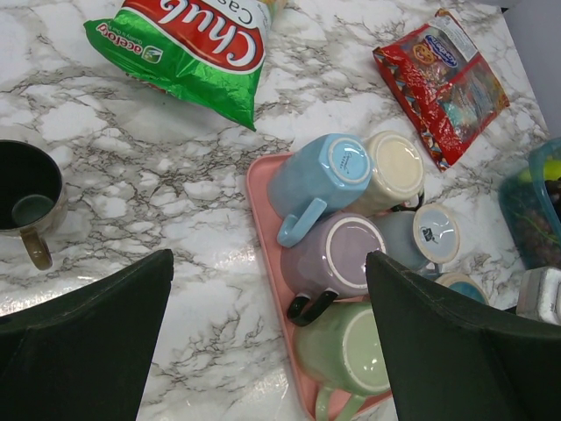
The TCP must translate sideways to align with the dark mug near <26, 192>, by 22.0 centimeters left.
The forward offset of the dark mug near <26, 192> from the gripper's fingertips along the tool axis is 12.7 centimeters.
